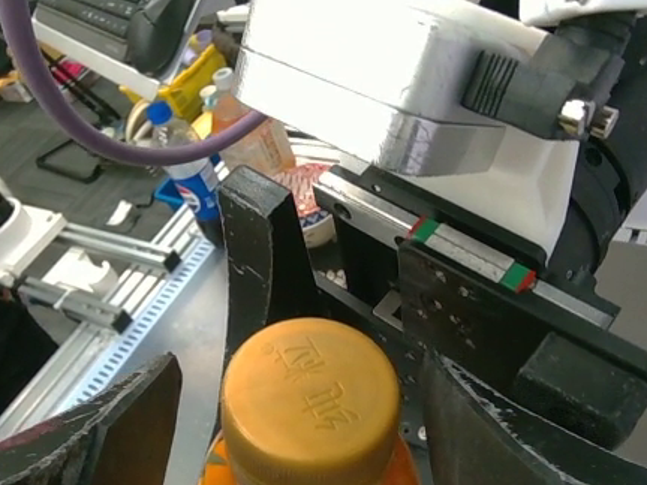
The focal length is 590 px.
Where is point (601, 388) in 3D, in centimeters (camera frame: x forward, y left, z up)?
(10.8, -5.2, -2.7)

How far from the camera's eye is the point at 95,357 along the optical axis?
809 millimetres

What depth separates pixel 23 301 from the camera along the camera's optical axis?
0.960 meters

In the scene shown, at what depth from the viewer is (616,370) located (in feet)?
0.360

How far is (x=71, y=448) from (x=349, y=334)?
6.8 centimetres

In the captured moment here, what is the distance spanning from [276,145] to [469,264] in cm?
78.2

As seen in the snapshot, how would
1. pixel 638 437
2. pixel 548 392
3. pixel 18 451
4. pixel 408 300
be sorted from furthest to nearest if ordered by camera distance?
1. pixel 638 437
2. pixel 408 300
3. pixel 548 392
4. pixel 18 451

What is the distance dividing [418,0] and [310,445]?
0.268 feet

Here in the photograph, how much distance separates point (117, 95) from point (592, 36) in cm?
333.3

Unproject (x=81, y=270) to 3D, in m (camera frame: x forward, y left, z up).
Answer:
(0.943, 0.393, -0.045)

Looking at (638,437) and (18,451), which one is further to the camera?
(638,437)

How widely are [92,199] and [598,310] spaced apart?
2686 millimetres

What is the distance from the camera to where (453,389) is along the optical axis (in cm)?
11.7

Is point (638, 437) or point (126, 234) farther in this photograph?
point (126, 234)

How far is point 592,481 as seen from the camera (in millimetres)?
74

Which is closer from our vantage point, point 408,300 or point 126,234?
point 408,300

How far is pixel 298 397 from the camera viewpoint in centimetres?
12.2

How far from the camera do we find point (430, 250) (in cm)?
13.2

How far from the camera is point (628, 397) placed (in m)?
0.106

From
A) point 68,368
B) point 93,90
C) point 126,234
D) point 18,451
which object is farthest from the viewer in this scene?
point 93,90

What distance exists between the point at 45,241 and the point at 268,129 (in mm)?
435

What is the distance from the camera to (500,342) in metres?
0.134

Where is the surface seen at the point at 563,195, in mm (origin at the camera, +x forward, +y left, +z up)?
(122, -49, 10)
